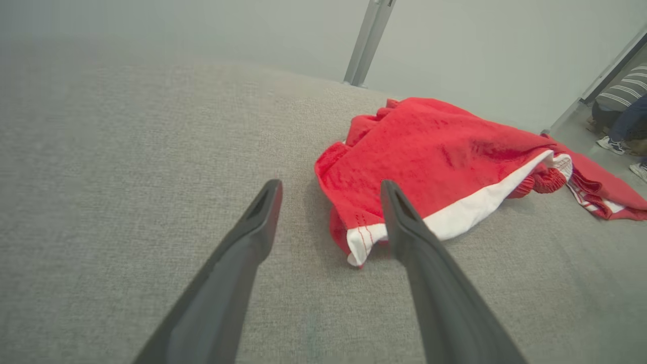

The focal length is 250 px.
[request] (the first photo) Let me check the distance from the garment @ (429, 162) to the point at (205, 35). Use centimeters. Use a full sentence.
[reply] The real-world distance between the garment @ (429, 162) and the point at (205, 35) is approximately 62.0 cm.
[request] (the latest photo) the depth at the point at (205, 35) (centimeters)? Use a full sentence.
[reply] The range from the camera to the point at (205, 35) is 57.7 cm.
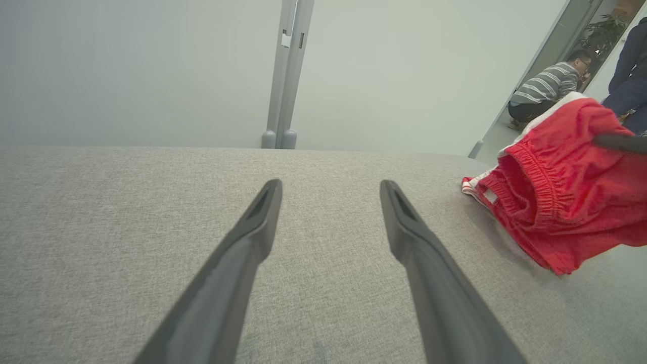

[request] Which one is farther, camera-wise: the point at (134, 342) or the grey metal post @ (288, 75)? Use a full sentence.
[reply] Between the point at (134, 342) and the grey metal post @ (288, 75), the one lying at greater depth is the grey metal post @ (288, 75).
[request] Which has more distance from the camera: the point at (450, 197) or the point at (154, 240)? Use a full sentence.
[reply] Ranking the point at (154, 240) and the point at (450, 197) by depth, the farther comes out as the point at (450, 197).
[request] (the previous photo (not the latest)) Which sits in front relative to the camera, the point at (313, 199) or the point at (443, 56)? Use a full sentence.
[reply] Weighing the point at (313, 199) against the point at (443, 56) for camera distance, the nearer is the point at (313, 199).
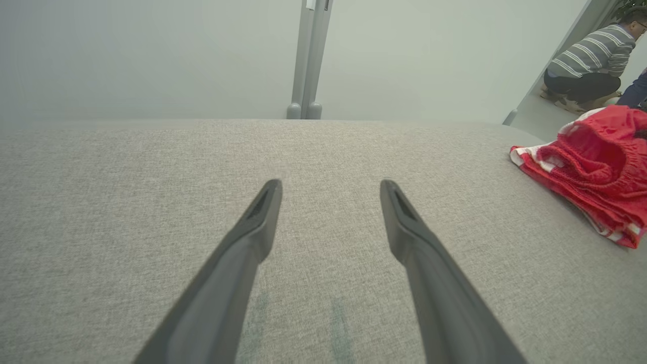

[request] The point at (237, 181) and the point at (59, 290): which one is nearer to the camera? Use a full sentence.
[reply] When the point at (237, 181) and the point at (59, 290) are compared by distance to the camera, the closer is the point at (59, 290).
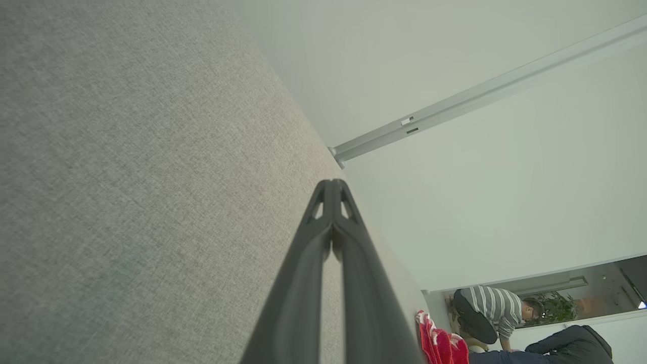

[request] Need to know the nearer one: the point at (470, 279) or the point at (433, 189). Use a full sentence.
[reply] In the depth comparison of the point at (470, 279) and the point at (433, 189), the closer one is the point at (433, 189).
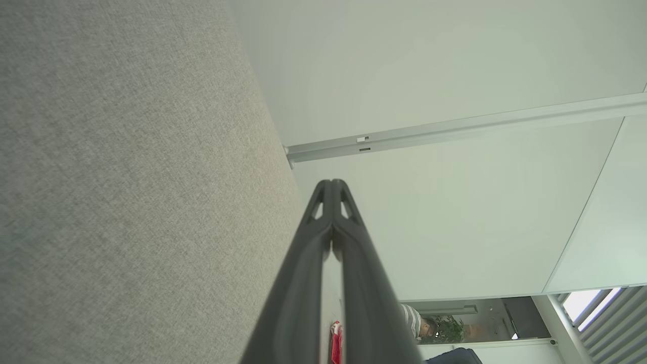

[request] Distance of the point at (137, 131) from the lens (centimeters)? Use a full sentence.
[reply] Seen from the camera, the point at (137, 131) lies at a depth of 14.9 cm.
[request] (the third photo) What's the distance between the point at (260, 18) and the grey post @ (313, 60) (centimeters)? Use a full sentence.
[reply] The actual distance between the point at (260, 18) and the grey post @ (313, 60) is close to 14.5 cm.
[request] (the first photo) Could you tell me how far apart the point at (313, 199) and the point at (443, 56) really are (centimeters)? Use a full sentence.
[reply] In the real scene, the point at (313, 199) and the point at (443, 56) are separated by 74.1 cm, point to point.
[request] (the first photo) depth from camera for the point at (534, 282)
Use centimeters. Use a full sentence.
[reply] The z-distance from the camera to the point at (534, 282) is 21.7 cm.
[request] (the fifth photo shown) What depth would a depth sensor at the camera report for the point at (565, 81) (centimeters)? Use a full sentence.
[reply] As far as I can tell, the point at (565, 81) is 55.6 cm from the camera.
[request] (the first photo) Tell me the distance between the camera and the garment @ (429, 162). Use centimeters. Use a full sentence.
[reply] The garment @ (429, 162) appears at a camera distance of 20.5 cm.
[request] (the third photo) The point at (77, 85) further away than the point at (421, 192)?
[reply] yep
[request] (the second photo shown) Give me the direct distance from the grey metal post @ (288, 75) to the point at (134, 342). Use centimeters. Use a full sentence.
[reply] As the crow flies, the grey metal post @ (288, 75) to the point at (134, 342) is 56.4 cm.
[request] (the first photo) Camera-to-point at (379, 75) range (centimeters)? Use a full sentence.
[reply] The range from the camera to the point at (379, 75) is 73.9 cm.
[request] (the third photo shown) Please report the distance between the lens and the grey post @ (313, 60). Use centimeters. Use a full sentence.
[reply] The range from the camera to the grey post @ (313, 60) is 57.4 cm.
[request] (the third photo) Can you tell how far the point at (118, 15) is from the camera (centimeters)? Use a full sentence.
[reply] The camera depth at the point at (118, 15) is 38.9 cm.
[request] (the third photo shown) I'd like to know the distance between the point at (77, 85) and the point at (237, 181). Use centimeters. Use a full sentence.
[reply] Measured in 3D, the distance from the point at (77, 85) to the point at (237, 181) is 47.3 cm.
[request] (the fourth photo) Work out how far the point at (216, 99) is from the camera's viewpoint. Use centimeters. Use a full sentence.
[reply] The depth of the point at (216, 99) is 21.6 cm.
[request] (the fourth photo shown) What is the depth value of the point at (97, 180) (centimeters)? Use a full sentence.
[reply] The range from the camera to the point at (97, 180) is 12.3 cm.
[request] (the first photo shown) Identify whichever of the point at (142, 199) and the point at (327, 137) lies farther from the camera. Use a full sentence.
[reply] Between the point at (142, 199) and the point at (327, 137), the object deeper in the scene is the point at (327, 137).
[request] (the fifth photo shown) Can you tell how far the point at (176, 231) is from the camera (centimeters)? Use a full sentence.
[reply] As far as I can tell, the point at (176, 231) is 16.8 cm from the camera.
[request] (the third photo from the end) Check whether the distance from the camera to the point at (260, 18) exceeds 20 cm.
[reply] yep
